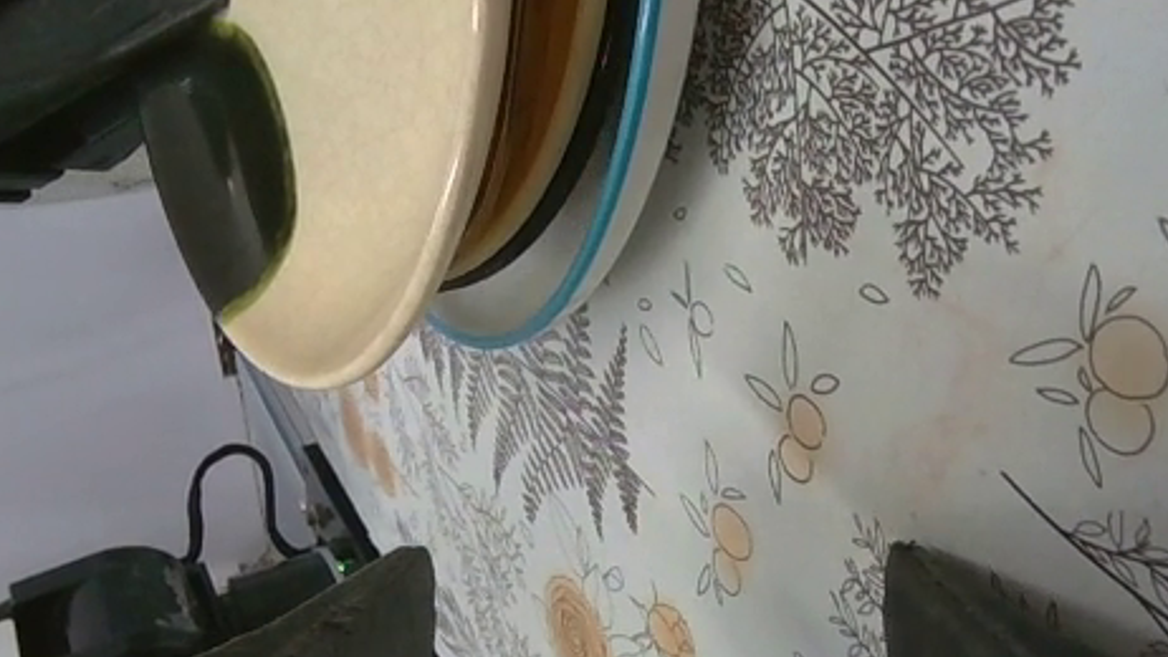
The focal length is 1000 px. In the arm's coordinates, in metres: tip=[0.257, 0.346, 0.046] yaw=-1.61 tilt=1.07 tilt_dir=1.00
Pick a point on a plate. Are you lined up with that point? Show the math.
Plate: at (501, 312)
Where the gripper would land, going straight down: (828, 516)
Error right in the picture ≈ -0.080 m
Error up in the picture ≈ 0.019 m
Picture right, in the arm's axes = (cos(yaw), sin(yaw)) = (cos(-1.61), sin(-1.61)) = (-0.039, -0.999)
Picture up, in the arm's axes = (-sin(yaw), cos(yaw)) = (0.999, -0.039)
Move = error right · picture right + error up · picture up = -0.080 · (-0.039, -0.999) + 0.019 · (0.999, -0.039) = (0.022, 0.079) m
New position = tip + move = (0.257, 0.346) + (0.022, 0.079) = (0.279, 0.425) m
Distance to move = √(0.022² + 0.079²) = 0.082 m
Lined up (within 0.02 m)? 0.082 ≥ 0.02, so no
